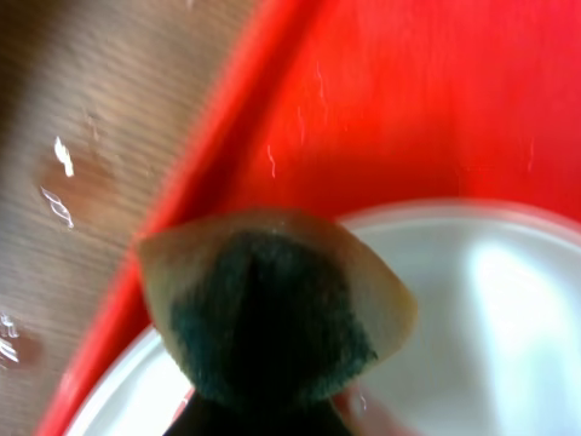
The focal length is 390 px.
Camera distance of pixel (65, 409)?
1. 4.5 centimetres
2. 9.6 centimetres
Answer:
2
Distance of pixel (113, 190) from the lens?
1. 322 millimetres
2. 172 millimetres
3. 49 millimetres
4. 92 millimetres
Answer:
4
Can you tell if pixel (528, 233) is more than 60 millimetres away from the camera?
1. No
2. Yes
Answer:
2
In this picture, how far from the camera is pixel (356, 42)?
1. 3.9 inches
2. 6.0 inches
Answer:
1
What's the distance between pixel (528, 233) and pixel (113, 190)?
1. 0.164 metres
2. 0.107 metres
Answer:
2
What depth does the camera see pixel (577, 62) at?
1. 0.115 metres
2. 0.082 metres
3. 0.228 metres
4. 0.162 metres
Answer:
1
